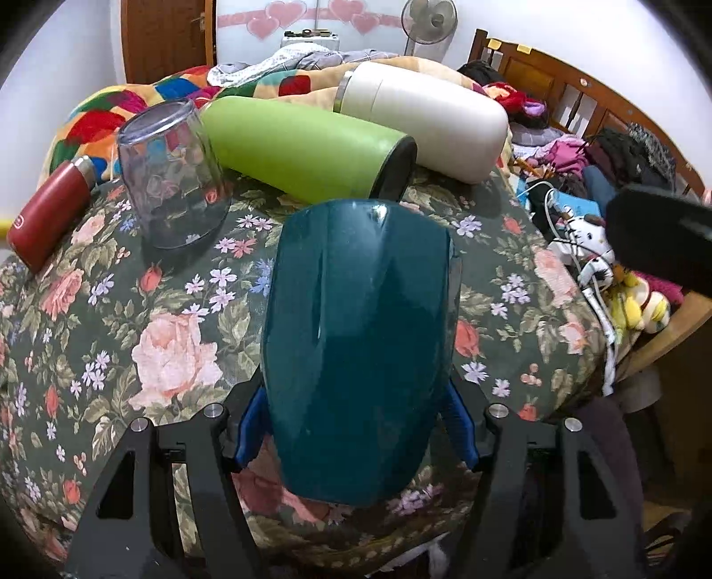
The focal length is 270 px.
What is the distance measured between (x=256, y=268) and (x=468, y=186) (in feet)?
0.627

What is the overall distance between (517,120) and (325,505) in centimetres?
118.7

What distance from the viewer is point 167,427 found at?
6.1cm

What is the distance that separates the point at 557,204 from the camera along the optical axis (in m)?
0.436

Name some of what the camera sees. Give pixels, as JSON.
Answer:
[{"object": "clear plastic-looking tumbler", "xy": [171, 178]}]

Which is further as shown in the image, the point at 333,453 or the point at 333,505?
the point at 333,505

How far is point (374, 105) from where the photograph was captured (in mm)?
175

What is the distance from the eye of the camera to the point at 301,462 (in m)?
0.066

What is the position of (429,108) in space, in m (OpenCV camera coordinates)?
(0.054, -0.132, 0.167)

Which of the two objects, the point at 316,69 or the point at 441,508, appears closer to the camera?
the point at 441,508

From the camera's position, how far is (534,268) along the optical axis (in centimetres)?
17.8

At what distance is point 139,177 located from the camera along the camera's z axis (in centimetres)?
10.8

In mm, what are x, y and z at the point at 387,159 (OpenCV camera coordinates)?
(15, -63, 124)

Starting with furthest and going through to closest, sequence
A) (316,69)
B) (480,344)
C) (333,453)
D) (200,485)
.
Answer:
(316,69), (480,344), (333,453), (200,485)

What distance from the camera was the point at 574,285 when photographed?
17.7 centimetres

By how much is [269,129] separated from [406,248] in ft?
0.434

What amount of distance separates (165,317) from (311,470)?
0.117 m

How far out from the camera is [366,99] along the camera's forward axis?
17.4 cm
